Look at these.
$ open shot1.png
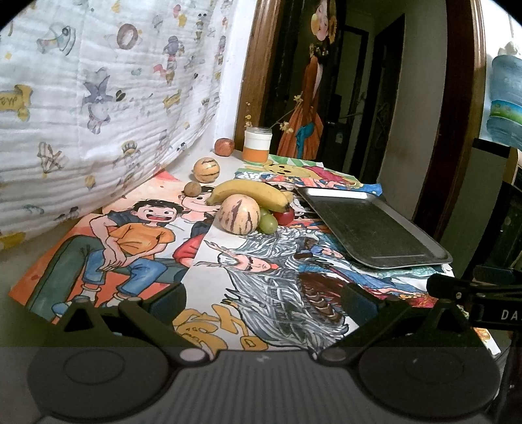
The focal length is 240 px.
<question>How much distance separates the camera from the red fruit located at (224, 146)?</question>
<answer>About 73.5 cm</answer>
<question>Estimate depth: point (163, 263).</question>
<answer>About 23.0 cm</answer>
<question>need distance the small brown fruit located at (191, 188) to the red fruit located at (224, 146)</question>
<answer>About 38.7 cm</answer>
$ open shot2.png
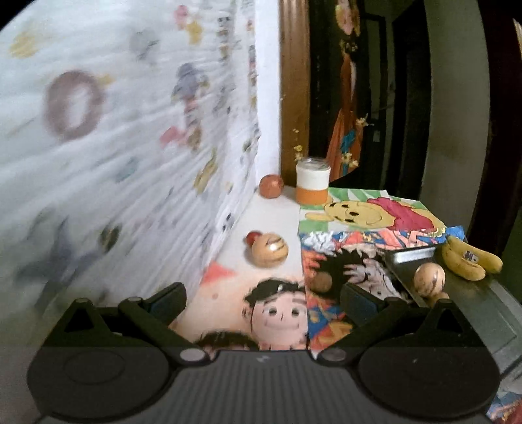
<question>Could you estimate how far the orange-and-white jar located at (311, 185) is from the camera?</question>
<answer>About 56.9 cm</answer>
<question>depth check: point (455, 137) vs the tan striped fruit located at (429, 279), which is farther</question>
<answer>Point (455, 137)</answer>
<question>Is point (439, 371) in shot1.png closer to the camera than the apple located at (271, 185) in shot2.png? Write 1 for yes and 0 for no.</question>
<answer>1</answer>
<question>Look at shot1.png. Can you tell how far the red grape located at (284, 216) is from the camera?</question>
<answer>About 35.0 cm</answer>
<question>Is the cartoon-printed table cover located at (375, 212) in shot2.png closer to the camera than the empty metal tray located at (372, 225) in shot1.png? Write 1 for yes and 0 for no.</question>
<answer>0</answer>
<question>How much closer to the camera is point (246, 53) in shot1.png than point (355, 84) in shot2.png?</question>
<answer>39.5 cm</answer>
